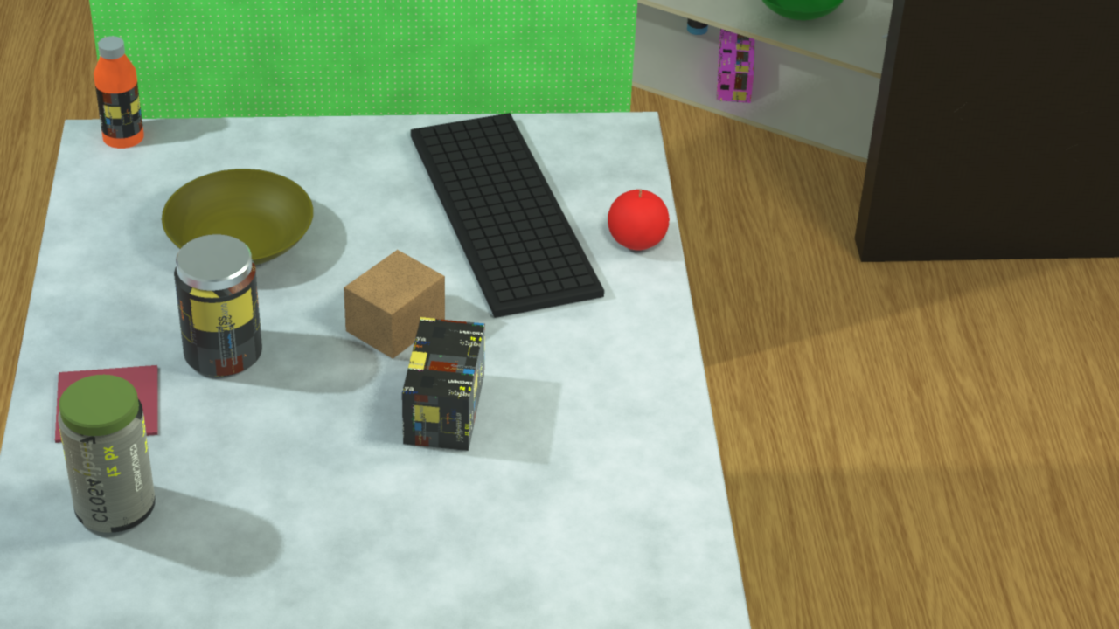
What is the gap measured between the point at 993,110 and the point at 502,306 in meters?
1.465

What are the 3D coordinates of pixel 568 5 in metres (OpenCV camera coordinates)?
(0.013, -0.437, 2.884)

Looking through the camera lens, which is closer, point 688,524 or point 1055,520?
point 688,524

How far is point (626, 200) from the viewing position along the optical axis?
2.351 metres

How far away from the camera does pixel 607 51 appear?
293.9 centimetres

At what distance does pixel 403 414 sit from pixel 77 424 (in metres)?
0.342

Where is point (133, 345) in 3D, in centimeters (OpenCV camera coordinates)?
(-46.6, 3.4, 223.2)

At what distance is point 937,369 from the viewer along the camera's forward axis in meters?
3.459

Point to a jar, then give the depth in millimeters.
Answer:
(106, 453), 1945 millimeters

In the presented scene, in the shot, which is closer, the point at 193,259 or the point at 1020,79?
the point at 193,259

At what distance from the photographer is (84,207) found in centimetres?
241.1

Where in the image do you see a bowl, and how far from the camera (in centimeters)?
(240, 210), 240.7 centimeters

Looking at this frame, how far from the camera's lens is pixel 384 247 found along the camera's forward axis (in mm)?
2373

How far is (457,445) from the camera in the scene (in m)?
2.121

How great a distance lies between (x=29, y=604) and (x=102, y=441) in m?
0.174

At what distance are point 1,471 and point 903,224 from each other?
195.7 cm

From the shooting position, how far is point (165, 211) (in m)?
2.349

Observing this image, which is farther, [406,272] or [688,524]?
[406,272]

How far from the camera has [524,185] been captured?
2.443m
